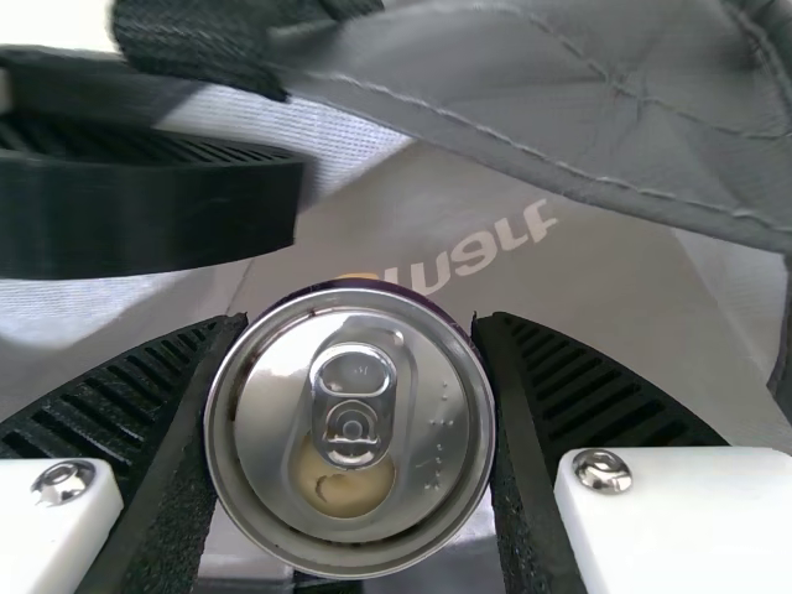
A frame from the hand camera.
Tell me the distance from the viewpoint to the can.
Options: 0.089 m | 0.062 m
0.089 m
how wide the can is?
Options: 0.055 m | 0.091 m
0.055 m
